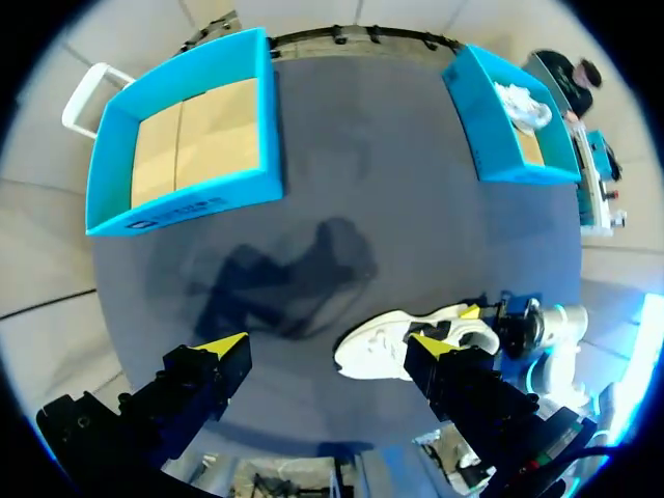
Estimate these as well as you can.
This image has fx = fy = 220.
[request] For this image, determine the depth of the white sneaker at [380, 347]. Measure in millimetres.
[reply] around 324 millimetres
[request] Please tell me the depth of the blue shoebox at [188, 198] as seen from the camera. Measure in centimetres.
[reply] around 23.4 centimetres
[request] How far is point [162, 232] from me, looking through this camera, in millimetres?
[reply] around 346 millimetres
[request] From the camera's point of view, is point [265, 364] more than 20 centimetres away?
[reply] yes
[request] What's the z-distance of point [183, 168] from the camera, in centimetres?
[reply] around 33.8 centimetres
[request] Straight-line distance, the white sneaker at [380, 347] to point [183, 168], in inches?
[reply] around 19.2 inches
